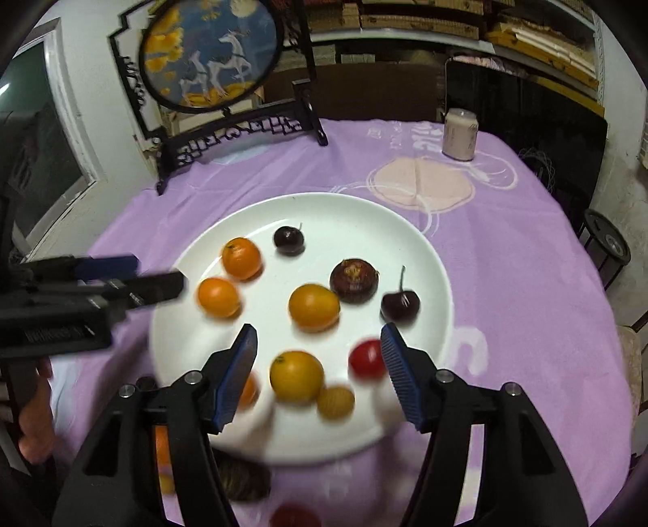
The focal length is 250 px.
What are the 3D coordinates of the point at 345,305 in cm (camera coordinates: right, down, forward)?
(2.0, 3.4, 20.8)

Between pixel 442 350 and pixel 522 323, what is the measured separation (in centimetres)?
10.6

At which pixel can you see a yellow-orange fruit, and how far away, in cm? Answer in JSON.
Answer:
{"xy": [297, 376], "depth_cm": 13.5}

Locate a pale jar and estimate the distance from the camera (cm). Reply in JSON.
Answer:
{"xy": [459, 135], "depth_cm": 34.7}

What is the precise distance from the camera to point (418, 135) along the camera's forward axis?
469 mm

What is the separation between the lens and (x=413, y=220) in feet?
0.909

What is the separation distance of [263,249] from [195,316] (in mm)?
102

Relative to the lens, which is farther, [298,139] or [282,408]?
[298,139]

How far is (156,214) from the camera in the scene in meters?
0.391

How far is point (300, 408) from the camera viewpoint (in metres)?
0.154

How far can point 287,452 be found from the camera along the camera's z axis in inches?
4.50

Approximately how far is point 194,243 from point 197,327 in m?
0.093

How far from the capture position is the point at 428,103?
86.3 cm

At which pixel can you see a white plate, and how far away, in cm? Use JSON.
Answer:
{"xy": [406, 227], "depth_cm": 22.5}

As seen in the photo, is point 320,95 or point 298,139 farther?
point 320,95

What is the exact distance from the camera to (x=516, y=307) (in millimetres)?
178

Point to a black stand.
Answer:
(211,52)

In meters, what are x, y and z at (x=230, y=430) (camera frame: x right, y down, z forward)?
(-0.062, 0.113, 0.135)

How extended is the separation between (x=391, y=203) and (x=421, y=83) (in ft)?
3.080

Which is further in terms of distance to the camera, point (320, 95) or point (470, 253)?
point (320, 95)

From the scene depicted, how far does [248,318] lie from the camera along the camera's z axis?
0.211 m
